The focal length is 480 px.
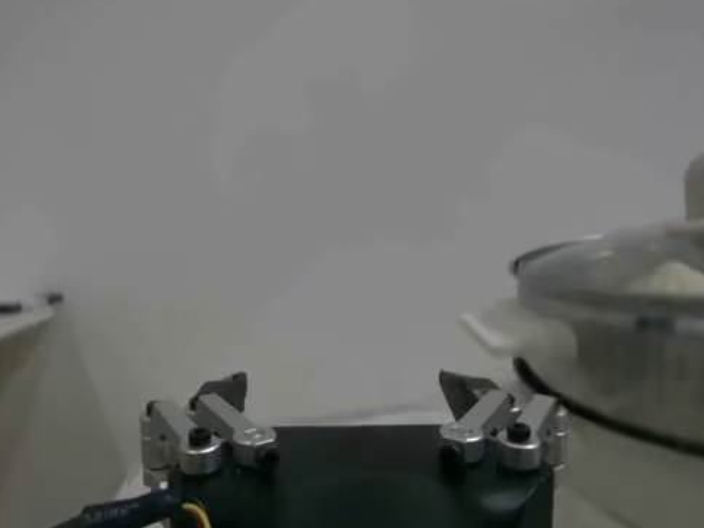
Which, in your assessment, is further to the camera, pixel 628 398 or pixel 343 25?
pixel 343 25

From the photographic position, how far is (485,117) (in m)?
0.609

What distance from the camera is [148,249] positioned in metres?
0.584

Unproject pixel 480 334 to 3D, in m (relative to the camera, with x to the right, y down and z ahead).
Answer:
(0.075, 0.042, 0.289)

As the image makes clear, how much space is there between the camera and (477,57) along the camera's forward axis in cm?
59.9

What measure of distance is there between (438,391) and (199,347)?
320 millimetres

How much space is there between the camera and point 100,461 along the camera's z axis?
0.611m

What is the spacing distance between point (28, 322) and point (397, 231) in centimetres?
44.4

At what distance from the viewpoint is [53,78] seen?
1.791 feet

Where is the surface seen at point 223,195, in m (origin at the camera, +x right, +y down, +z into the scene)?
(-0.160, -0.085, 0.586)

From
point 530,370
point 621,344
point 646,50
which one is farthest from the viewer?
point 646,50

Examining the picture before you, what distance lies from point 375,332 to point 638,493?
1.311ft

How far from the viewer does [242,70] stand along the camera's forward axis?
0.570 meters

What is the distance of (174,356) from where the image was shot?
23.80 inches

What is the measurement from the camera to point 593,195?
63.6 cm

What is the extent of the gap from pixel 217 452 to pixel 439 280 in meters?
0.508

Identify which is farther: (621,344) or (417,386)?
(417,386)

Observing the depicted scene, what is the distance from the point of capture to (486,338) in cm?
28.1

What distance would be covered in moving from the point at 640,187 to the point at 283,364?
1.687ft

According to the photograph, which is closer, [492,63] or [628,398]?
[628,398]

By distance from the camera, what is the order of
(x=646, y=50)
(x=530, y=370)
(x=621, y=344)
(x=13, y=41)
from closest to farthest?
(x=621, y=344) < (x=530, y=370) < (x=13, y=41) < (x=646, y=50)

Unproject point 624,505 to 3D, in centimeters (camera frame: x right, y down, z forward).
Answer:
(14.1, 12.6, 25.7)

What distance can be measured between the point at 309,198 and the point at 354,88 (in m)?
0.144
